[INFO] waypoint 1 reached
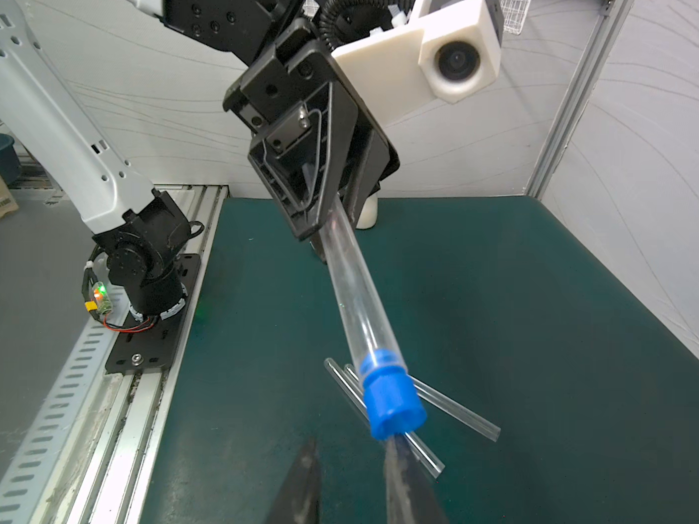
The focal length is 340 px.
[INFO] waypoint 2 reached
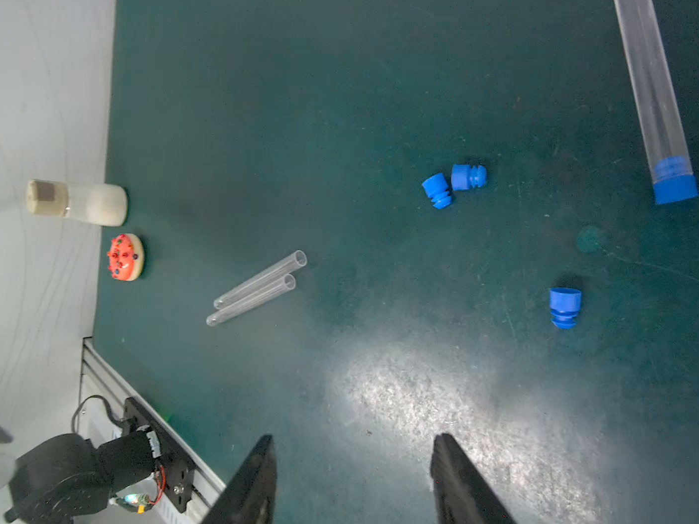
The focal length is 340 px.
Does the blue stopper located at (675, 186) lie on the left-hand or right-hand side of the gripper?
right

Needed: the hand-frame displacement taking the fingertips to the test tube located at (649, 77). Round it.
right: 16 centimeters, up: 9 centimeters and forward: 14 centimeters

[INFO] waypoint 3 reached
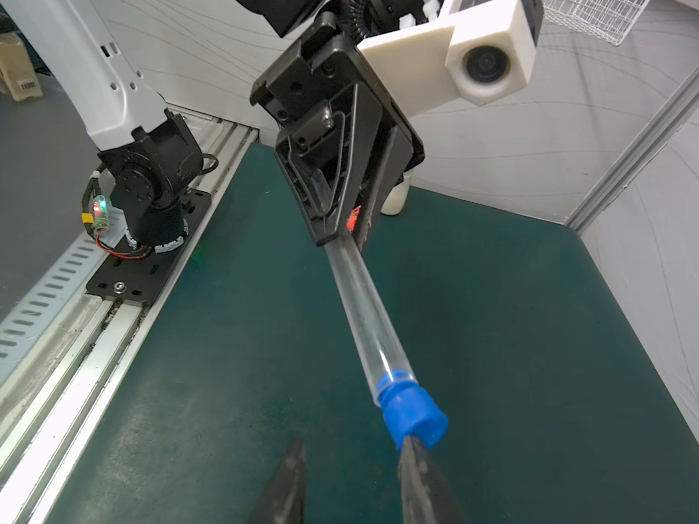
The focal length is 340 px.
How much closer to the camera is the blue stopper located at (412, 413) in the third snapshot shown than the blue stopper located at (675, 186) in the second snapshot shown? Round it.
8 centimeters

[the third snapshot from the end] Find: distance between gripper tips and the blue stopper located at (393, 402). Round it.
2 centimeters

